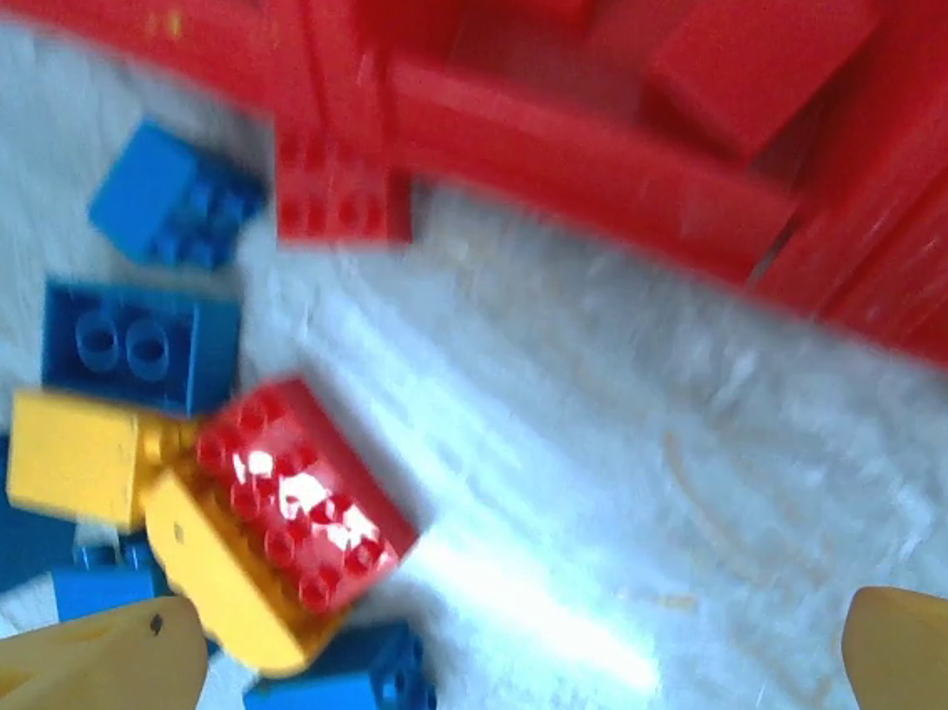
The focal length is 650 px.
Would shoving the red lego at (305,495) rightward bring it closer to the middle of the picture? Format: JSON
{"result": "yes"}
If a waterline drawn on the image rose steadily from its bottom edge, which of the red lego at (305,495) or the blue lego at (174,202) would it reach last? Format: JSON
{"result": "the blue lego"}
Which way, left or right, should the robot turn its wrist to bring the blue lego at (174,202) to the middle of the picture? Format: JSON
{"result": "left"}
